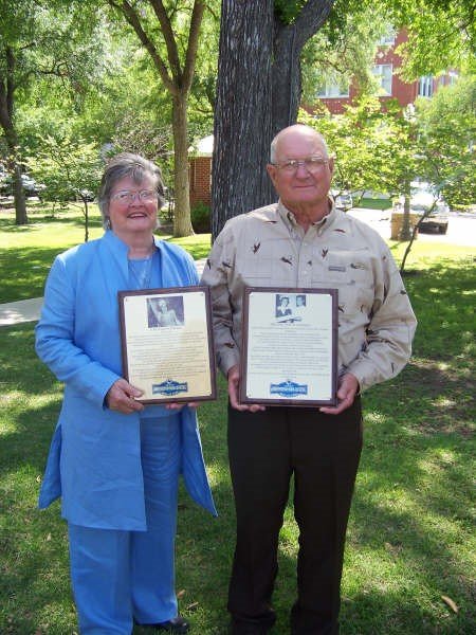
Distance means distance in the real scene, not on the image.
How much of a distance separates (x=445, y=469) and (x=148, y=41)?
15207 mm

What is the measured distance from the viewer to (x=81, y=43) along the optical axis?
71.0ft

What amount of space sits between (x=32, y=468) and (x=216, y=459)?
1.35 m

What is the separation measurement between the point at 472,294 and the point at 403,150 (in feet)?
9.31

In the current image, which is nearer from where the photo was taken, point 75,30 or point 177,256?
point 177,256

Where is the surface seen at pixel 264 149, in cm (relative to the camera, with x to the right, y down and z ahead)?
(22, -134, 527)

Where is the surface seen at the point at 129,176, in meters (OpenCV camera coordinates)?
(-0.42, -0.55, 2.58)

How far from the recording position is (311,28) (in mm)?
5562

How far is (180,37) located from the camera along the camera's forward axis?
19953 mm

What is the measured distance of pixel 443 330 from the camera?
347 inches

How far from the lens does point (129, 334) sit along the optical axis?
253 centimetres

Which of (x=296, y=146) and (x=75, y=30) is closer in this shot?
(x=296, y=146)

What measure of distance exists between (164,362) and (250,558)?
1016 millimetres

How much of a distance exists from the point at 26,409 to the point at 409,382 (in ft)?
12.5

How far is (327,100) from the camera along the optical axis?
47625 millimetres

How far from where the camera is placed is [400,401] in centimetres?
630

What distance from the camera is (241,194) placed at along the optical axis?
532 cm

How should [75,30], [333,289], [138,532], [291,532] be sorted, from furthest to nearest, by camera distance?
[75,30]
[291,532]
[138,532]
[333,289]

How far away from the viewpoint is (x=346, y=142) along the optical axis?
11.8m

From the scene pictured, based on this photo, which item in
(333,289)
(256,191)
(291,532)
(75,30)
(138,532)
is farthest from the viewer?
(75,30)

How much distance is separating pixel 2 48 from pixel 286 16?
17.8 m

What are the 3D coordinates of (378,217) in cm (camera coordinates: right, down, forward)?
(612, -437, 2880)

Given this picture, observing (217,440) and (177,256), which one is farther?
(217,440)
